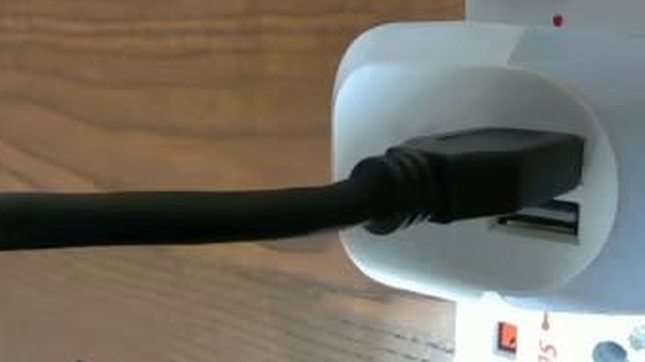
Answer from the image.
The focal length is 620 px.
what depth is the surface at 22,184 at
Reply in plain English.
Close to 315 mm.

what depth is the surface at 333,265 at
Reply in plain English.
Close to 199 mm.

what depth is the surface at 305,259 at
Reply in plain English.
Close to 207 mm.

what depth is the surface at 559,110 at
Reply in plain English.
Close to 87 mm.

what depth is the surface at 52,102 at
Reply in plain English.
Close to 288 mm.

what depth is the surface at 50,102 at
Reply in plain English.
Close to 289 mm.

